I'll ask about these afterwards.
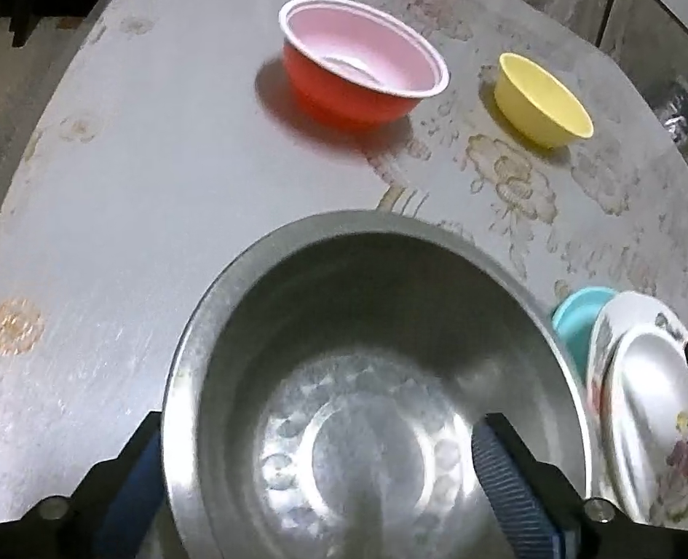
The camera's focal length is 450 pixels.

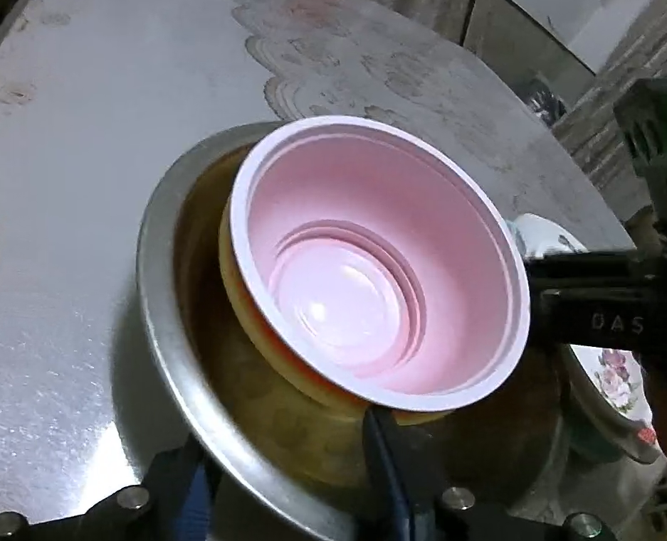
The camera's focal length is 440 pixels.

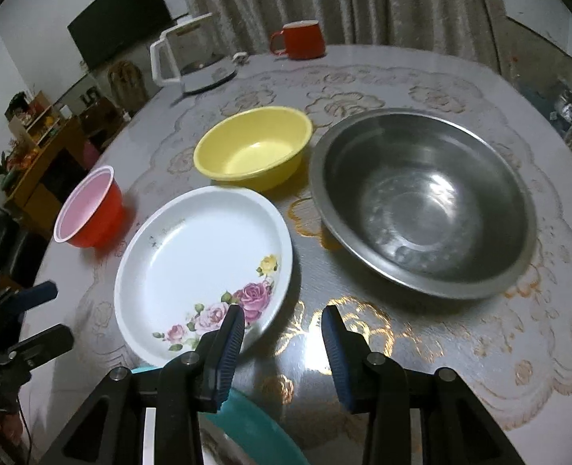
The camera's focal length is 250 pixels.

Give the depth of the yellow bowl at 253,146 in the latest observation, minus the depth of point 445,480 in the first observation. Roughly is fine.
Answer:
8 centimetres.
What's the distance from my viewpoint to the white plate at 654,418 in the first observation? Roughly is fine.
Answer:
About 25 centimetres.
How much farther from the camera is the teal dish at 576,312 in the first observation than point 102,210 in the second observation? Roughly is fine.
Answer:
10 centimetres.
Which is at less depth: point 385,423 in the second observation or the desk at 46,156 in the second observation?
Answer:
Point 385,423 in the second observation.
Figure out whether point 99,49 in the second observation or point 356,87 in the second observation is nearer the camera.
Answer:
Point 99,49 in the second observation.
